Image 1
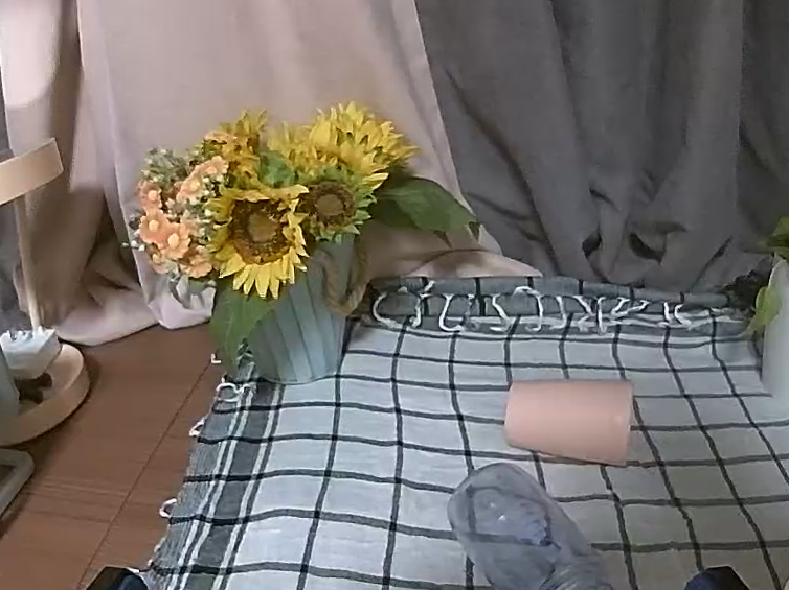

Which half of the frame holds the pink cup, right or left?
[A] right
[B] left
A
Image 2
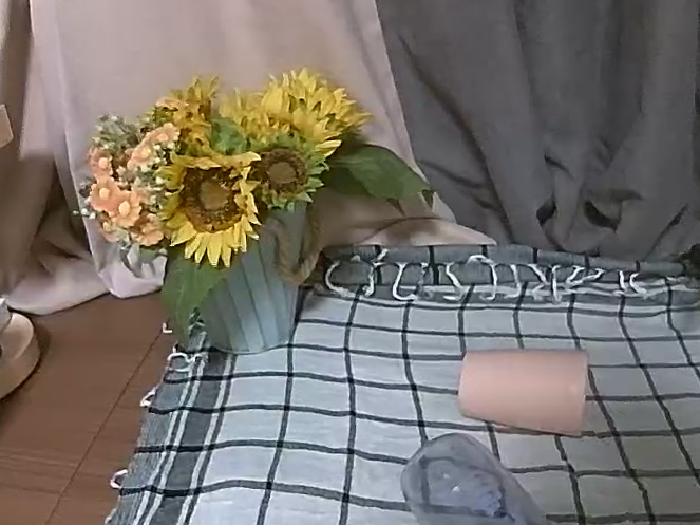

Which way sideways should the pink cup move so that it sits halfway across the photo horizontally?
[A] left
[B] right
A
